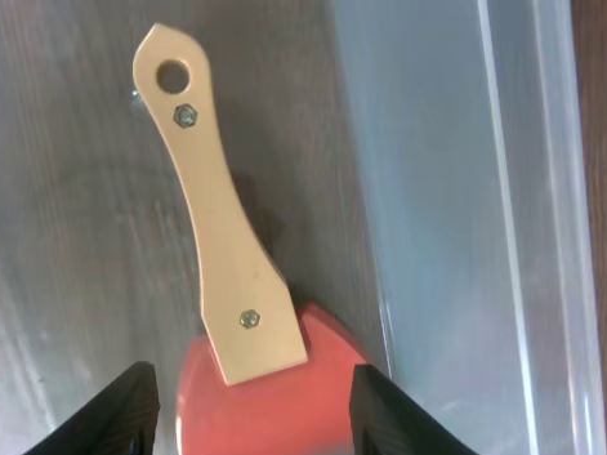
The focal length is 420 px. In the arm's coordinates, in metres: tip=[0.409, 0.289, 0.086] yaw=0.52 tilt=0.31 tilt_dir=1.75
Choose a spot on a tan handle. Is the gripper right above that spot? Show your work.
Tan handle: at (257, 342)
Where the gripper would land: (231, 303)
Gap right in the image ≈ 0.009 m
Gap up in the image ≈ -0.016 m
Image right, in the arm's axes = (cos(yaw), sin(yaw)) = (cos(0.52), sin(0.52)) = (0.868, 0.497)
Image up, in the arm's axes = (-sin(yaw), cos(yaw)) = (-0.497, 0.868)
Move = gap right · image right + gap up · image up = 0.009 · (0.868, 0.497) + (-0.016) · (-0.497, 0.868) = (0.016, -0.009) m
New position = tip + move = (0.409, 0.289) + (0.016, -0.009) = (0.425, 0.280) m
Distance to move = √(0.016² + (-0.009)²) = 0.018 m
Lined up (within 0.02 m)? 0.018 < 0.02, so yes
